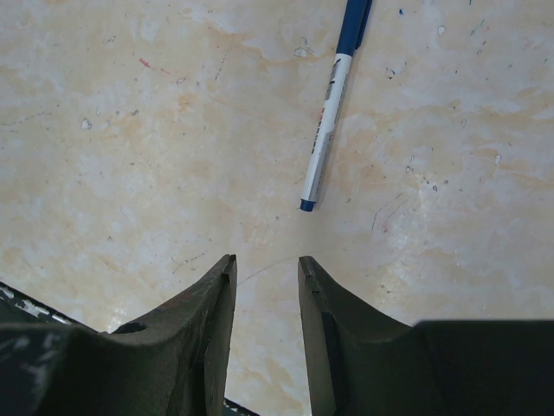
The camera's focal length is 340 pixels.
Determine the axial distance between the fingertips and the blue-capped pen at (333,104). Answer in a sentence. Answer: Counting only the direction the gripper points, the blue-capped pen at (333,104) is ahead of the jaw tips by 4.1 inches.
